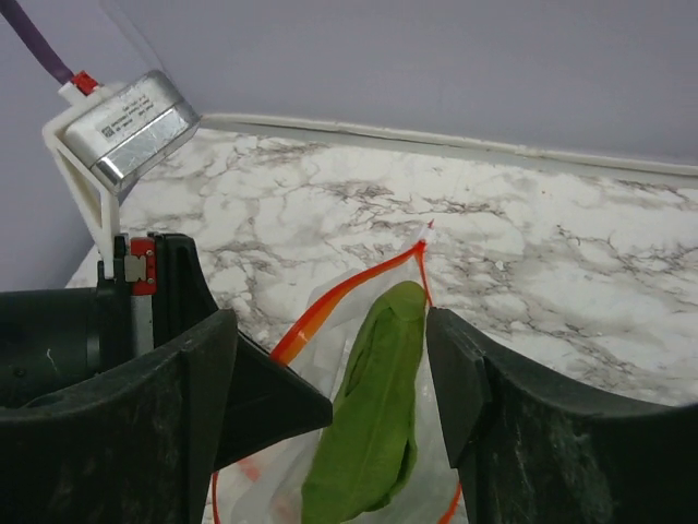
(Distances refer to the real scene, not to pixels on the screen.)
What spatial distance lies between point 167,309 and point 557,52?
466 millimetres

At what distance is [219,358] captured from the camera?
4.95 inches

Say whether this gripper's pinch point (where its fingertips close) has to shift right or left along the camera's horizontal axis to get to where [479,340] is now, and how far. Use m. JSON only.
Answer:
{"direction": "right", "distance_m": 0.040}

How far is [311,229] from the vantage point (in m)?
0.575

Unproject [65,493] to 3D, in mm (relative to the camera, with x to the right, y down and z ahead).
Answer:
(-40, 32, 60)

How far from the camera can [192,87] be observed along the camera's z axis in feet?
2.396

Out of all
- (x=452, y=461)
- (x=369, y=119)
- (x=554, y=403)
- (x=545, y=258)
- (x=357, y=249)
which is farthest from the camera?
(x=369, y=119)

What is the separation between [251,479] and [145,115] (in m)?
0.400

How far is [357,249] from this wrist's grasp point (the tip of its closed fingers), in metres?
0.396

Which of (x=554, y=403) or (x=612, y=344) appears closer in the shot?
(x=554, y=403)

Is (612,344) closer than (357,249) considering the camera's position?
Yes

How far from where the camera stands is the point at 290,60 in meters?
0.592

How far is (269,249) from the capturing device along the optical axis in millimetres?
576

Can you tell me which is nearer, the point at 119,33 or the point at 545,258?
the point at 545,258

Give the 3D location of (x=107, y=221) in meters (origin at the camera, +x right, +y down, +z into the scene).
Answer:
(-0.086, -0.015, 0.150)

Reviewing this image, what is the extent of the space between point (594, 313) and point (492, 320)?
0.332 feet

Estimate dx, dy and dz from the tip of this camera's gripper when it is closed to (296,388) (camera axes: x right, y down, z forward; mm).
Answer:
(-20, 42, 61)

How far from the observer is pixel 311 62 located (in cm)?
58.2

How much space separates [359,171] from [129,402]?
554 mm

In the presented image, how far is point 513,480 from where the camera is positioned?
0.240ft

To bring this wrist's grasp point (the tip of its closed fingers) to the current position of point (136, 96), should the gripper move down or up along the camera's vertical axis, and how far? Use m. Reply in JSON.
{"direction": "up", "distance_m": 0.078}

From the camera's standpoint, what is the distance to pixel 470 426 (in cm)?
9.7

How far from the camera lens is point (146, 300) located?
156mm

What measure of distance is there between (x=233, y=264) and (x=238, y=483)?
268 millimetres

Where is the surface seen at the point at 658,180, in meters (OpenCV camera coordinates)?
(0.354, -0.096, 0.488)

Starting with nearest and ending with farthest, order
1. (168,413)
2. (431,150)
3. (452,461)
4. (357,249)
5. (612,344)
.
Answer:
(168,413) → (452,461) → (612,344) → (357,249) → (431,150)

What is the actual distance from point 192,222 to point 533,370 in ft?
2.030
